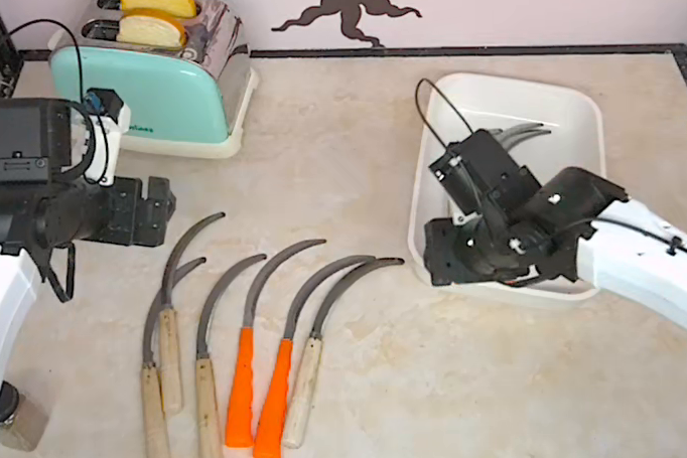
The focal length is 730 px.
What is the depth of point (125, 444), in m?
0.85
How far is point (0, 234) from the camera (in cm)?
51.0
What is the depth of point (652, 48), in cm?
129.3
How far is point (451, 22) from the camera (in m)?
1.25
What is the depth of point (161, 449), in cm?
82.0
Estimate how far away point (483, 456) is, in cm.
83.6
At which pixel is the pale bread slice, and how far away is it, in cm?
(148, 28), 99.7 cm
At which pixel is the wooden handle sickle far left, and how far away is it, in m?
(158, 438), 0.831 m
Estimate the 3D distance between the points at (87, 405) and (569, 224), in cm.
62.7
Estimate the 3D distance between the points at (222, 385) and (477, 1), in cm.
73.2
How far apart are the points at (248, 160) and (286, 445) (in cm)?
41.8
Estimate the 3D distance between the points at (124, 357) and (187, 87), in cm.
35.6
